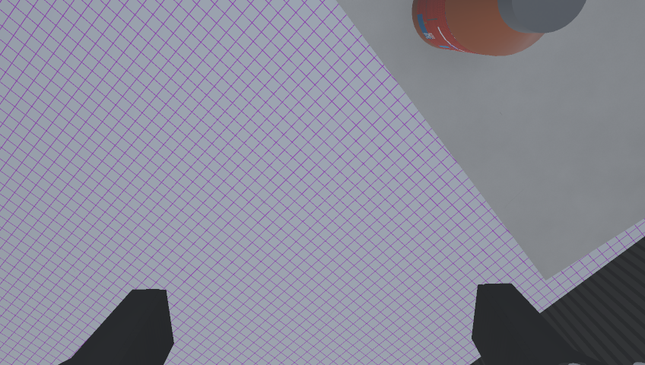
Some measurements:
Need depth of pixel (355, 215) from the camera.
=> 32.7 cm
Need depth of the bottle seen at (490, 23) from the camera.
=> 18.2 cm
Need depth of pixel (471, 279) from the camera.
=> 35.0 cm
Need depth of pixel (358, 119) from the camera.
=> 30.0 cm
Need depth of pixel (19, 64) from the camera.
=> 28.2 cm
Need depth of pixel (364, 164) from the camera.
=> 31.2 cm
